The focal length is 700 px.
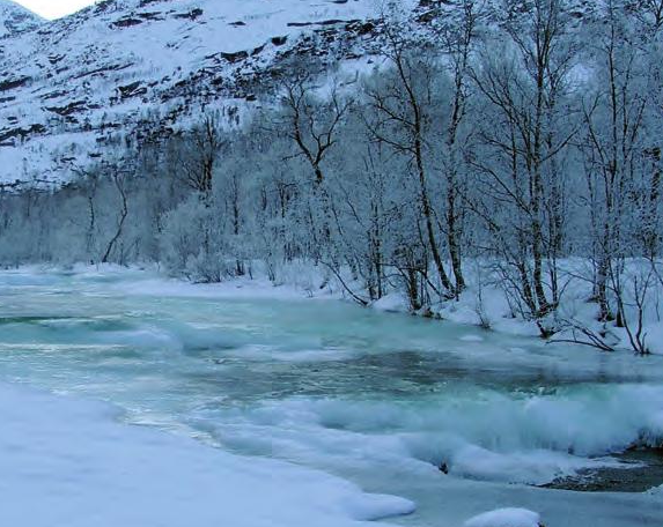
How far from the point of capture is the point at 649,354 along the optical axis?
668 inches

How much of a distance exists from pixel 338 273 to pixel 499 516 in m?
22.5

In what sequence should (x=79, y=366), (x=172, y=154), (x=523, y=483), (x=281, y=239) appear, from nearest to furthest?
(x=523, y=483) < (x=79, y=366) < (x=281, y=239) < (x=172, y=154)

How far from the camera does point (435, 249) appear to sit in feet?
76.7

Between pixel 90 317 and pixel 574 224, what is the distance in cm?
1518

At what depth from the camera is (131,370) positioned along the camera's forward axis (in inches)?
515

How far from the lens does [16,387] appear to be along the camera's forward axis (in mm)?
8933

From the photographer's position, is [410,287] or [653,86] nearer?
[653,86]

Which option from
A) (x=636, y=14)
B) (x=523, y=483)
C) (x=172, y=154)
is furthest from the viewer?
(x=172, y=154)

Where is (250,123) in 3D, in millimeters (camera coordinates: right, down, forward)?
(-7061, -12127, 60363)

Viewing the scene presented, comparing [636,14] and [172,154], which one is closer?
[636,14]

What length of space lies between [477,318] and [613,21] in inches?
357

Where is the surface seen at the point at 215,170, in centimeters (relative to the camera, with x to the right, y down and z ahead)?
(-825, -660, 4932)

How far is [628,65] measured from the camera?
18645 mm

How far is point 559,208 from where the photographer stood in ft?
65.3

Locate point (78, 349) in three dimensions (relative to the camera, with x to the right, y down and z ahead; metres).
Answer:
(-5.79, 1.97, 15.55)

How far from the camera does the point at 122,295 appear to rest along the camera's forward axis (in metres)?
34.8

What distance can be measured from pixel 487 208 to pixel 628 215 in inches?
230

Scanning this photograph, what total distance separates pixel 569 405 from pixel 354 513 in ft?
20.6

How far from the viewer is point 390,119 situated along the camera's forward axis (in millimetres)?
26896

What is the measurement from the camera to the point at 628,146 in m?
18.8

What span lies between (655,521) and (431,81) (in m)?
21.4
